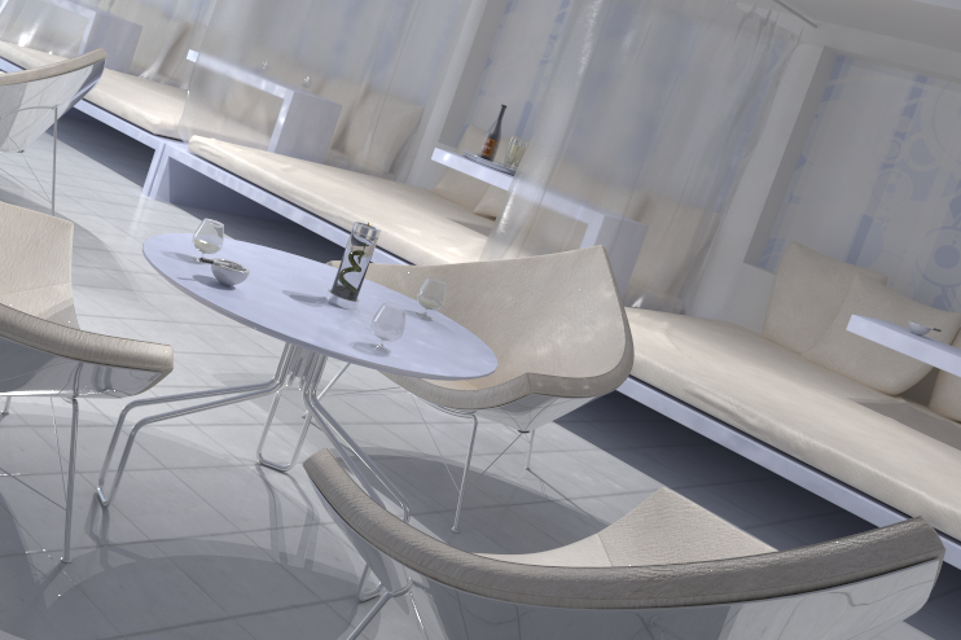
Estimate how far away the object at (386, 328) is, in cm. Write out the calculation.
Edges: (383, 303), (383, 348)
Physical size ≈ 8.9 cm
Size in the image = 348 - 303 = 45 px
Focal length ≈ 1150 px
Distance from the camera = focal length * physical size / size in the image = 1150 * 8.9 / 45 = 227.4 cm
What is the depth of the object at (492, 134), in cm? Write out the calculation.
Edges: (506, 106), (483, 159)
Physical size ≈ 29.7 cm
Size in the image = sqrt((506 - 483)^2 + (159 - 106)^2) = 58 px
Distance from the camera = focal length * physical size / size in the image = 1150 * 29.7 / 58 = 588.9 cm
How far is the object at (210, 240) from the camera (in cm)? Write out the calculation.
Edges: (207, 218), (207, 262)
Physical size ≈ 9.8 cm
Size in the image = 262 - 218 = 44 px
Distance from the camera = focal length * physical size / size in the image = 1150 * 9.8 / 44 = 256.1 cm
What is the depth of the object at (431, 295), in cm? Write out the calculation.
Edges: (429, 277), (429, 318)
Physical size ≈ 9.9 cm
Size in the image = 318 - 277 = 41 px
Distance from the camera = focal length * physical size / size in the image = 1150 * 9.9 / 41 = 277.7 cm
